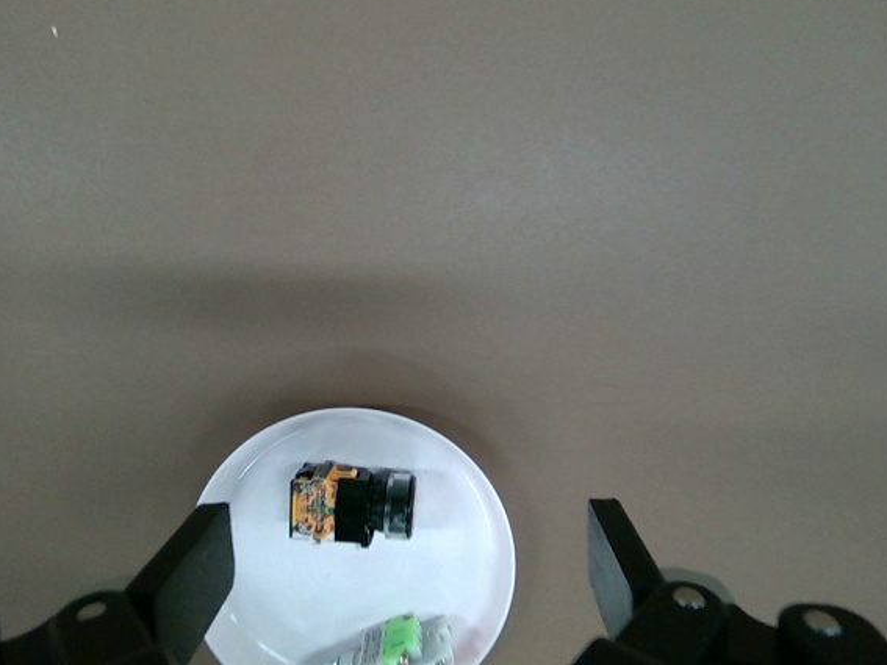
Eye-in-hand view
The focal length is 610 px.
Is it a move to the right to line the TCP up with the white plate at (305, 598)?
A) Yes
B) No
B)
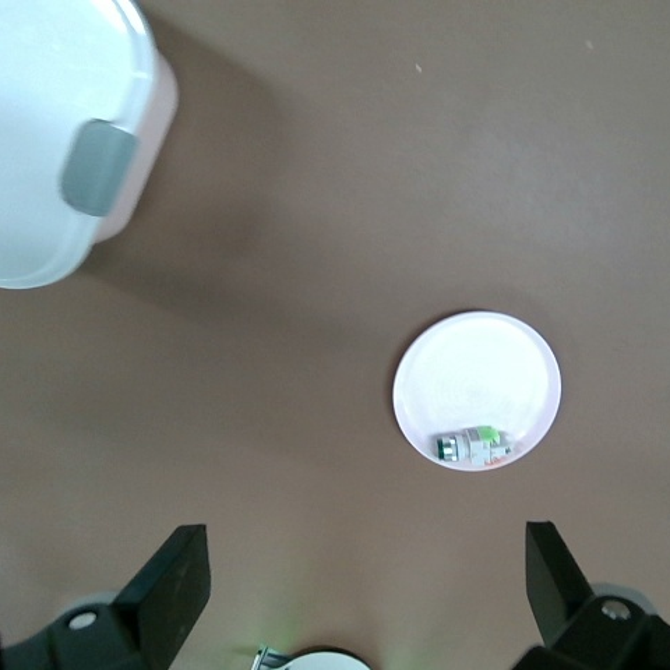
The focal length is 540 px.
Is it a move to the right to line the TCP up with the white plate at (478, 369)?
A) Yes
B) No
A)
